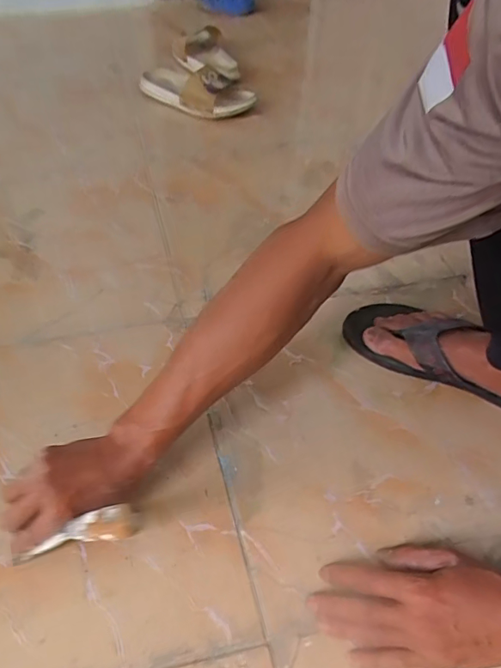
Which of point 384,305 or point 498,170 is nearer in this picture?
point 498,170

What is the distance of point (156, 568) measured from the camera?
0.420 metres

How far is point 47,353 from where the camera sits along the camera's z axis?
0.597m

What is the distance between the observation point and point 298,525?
460 millimetres

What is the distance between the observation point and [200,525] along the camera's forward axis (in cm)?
45.3

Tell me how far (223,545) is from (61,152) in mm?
827

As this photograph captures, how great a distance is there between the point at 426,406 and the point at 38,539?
0.450m

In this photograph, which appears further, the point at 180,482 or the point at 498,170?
the point at 180,482

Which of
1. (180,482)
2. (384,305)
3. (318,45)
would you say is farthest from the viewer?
(318,45)

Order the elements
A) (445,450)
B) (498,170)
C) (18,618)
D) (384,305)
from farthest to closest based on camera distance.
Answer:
1. (384,305)
2. (445,450)
3. (18,618)
4. (498,170)

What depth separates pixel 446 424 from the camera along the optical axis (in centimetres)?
56.5

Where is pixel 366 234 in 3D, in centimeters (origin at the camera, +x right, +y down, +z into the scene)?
(7.7, -6.4, 33.9)

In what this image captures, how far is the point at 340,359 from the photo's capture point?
62.1 cm

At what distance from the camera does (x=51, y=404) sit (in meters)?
0.540

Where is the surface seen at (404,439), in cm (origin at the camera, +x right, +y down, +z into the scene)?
(17.3, 12.2, 54.2)

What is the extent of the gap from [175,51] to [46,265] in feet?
2.296

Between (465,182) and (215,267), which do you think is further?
(215,267)

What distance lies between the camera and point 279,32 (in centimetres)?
136.1

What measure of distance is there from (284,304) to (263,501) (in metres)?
0.209

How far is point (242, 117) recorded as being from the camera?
1.013 m

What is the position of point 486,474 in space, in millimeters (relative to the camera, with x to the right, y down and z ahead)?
(253, 154, 515)

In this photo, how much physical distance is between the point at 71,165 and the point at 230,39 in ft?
1.680

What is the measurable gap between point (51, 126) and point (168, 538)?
2.982 feet
